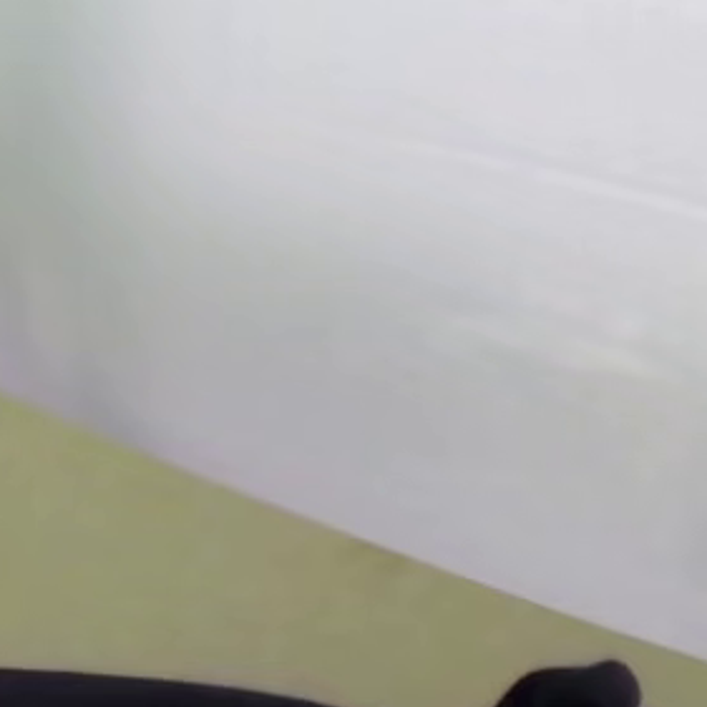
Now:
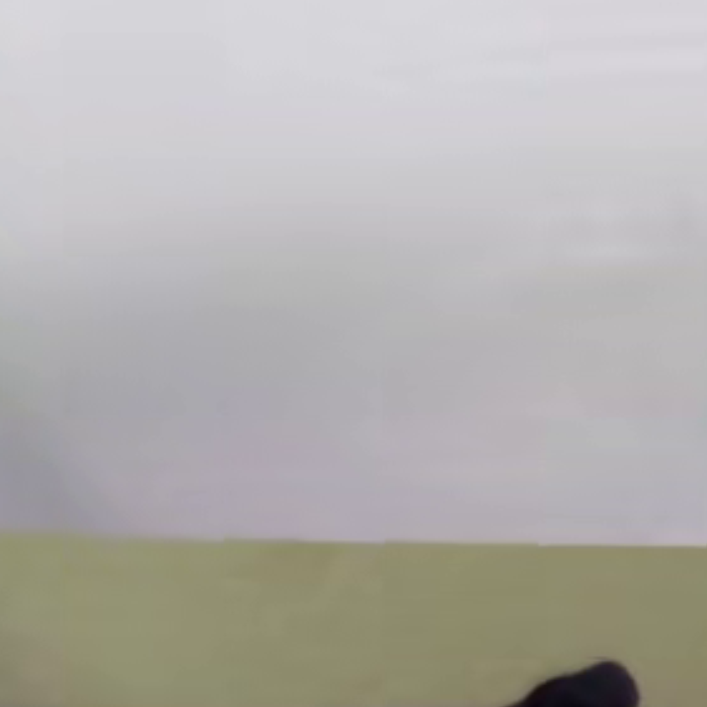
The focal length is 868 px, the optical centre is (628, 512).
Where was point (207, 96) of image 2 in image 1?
[449, 115]
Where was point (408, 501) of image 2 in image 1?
[461, 537]
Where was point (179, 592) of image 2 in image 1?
[253, 544]
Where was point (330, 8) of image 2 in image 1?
[598, 94]
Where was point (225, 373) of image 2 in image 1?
[344, 360]
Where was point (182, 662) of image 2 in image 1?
[245, 610]
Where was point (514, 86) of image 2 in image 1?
out of view
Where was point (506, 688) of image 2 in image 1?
out of view
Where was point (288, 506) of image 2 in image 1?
[343, 499]
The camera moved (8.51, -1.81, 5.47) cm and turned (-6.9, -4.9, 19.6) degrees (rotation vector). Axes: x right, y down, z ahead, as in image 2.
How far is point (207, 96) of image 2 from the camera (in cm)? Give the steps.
Match in image 1: (449, 115)
Lens distortion: too large to triangulate
Estimated depth ≈ 41.2 cm
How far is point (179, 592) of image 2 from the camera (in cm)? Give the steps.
Match in image 1: (253, 544)
Lens distortion: too large to triangulate
Estimated depth ≈ 45.2 cm
